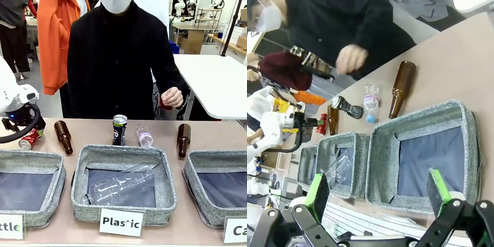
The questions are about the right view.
**Question:** For this image, determine the depth of the Can basket at (429,114).
[1] 8 inches
[2] 16 inches
[3] 64 inches
[4] 32 inches
**Answer:** 2

**Question:** Which is nearer to us in this shot, the spot at pixel (286,141) or the spot at pixel (247,192)?
[1] the spot at pixel (286,141)
[2] the spot at pixel (247,192)
**Answer:** 2

**Question:** What distance separates the spot at pixel (413,208) from the camera?
[1] 14 inches
[2] 23 inches
**Answer:** 1

**Question:** What's the z-distance of the spot at pixel (267,166) from the camera?
[1] 93 inches
[2] 175 inches
**Answer:** 1

**Question:** Estimate the camera's range to the spot at pixel (446,64).
[1] 37 inches
[2] 10 inches
[3] 20 inches
[4] 6 inches
**Answer:** 3

**Question:** does the camera sit more than 9 inches from the spot at pixel (374,145)
[1] No
[2] Yes
**Answer:** 2

**Question:** The spot at pixel (269,70) is how far from the camera?
[1] 125 inches
[2] 73 inches
**Answer:** 2

